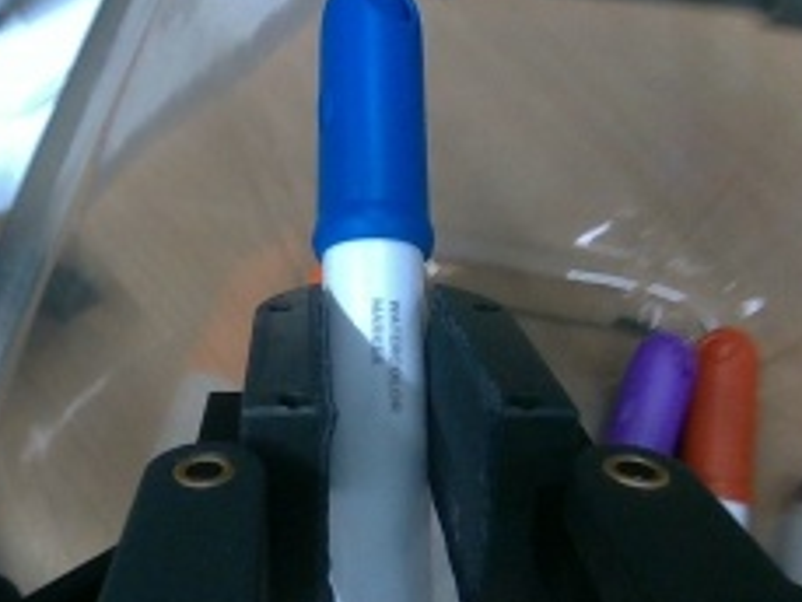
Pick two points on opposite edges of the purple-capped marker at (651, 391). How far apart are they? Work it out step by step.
Physical size ≈ 1.7 cm
Edges: (622, 384), (686, 401)
Apparent size = sqrt((686 - 622)^2 + (401 - 384)^2) = 66 px
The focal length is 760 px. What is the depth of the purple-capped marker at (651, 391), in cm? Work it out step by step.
Distance = focal length * physical size / apparent size = 760 * 1.7 / 66 = 19.6 cm
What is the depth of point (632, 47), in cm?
25.6
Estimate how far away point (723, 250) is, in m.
0.229
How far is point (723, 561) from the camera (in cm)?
6.1
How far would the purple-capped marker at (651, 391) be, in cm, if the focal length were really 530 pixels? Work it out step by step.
Distance = focal length * physical size / apparent size = 530 * 1.7 / 66 = 13.7 cm
